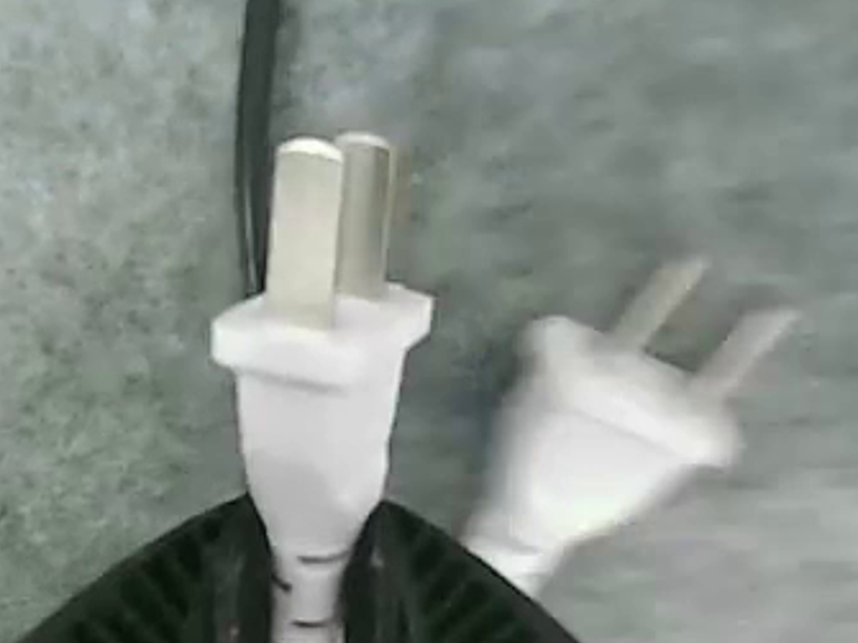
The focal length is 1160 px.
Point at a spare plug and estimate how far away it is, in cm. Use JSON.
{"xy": [600, 444], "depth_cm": 13.9}
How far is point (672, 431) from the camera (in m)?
0.138
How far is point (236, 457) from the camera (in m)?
0.147
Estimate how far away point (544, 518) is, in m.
0.143
